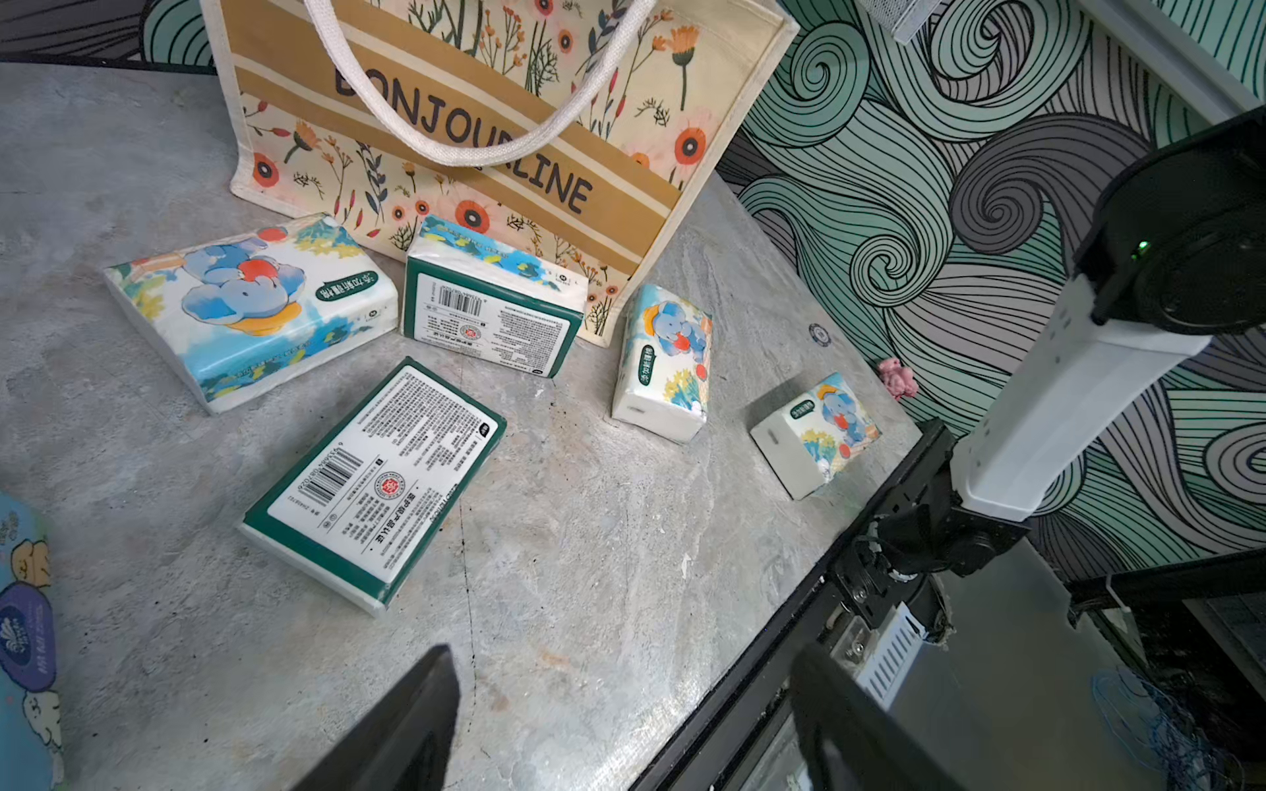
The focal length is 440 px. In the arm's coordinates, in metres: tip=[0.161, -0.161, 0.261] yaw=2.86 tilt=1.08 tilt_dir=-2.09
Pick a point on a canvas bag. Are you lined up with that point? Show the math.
Canvas bag: pixel (472, 67)
Where the gripper would land, going straight down: (469, 686)
Error right in the picture ≈ -0.084 m
Error up in the picture ≈ 0.368 m
Picture right, in the arm's axes = (cos(yaw), sin(yaw)) = (cos(2.86), sin(2.86)) = (-0.961, 0.278)
Picture up, in the arm's axes = (-sin(yaw), cos(yaw)) = (-0.278, -0.961)
Move = error right × picture right + error up × picture up = -0.084 × (-0.961, 0.278) + 0.368 × (-0.278, -0.961) = (-0.022, -0.377) m
Target = tip + move = (0.161, -0.161) + (-0.022, -0.377) = (0.139, -0.538) m
Distance to move = √((-0.022)² + (-0.377)²) = 0.378 m
Lined up (within 0.02 m)? 0.378 ≥ 0.02, so no
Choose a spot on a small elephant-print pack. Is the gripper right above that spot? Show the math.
Small elephant-print pack: pixel (252, 306)
Where the gripper would land, going straight down: (469, 686)
Error right in the picture ≈ -0.181 m
Error up in the picture ≈ 0.201 m
Picture right, in the arm's axes = (cos(yaw), sin(yaw)) = (cos(2.86), sin(2.86)) = (-0.961, 0.278)
Picture up, in the arm's axes = (-sin(yaw), cos(yaw)) = (-0.278, -0.961)
Move = error right × picture right + error up × picture up = -0.181 × (-0.961, 0.278) + 0.201 × (-0.278, -0.961) = (0.118, -0.243) m
Target = tip + move = (0.161, -0.161) + (0.118, -0.243) = (0.279, -0.404) m
Distance to move = √(0.118² + (-0.243)²) = 0.270 m
Lined up (within 0.02 m)? 0.270 ≥ 0.02, so no
